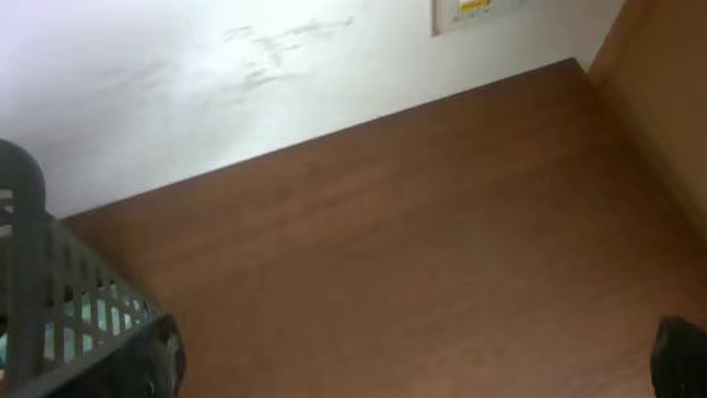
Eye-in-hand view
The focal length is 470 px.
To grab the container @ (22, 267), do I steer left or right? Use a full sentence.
With respect to the fingers, the container @ (22, 267) is located on the left.
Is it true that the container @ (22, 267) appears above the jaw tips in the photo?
Yes.
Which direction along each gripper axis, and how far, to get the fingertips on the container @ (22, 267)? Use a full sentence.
The TCP reaches the container @ (22, 267) after a tool-frame translation of 23.7 cm left, 10.1 cm down and 15.5 cm forward.
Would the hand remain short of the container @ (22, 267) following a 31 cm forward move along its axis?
no
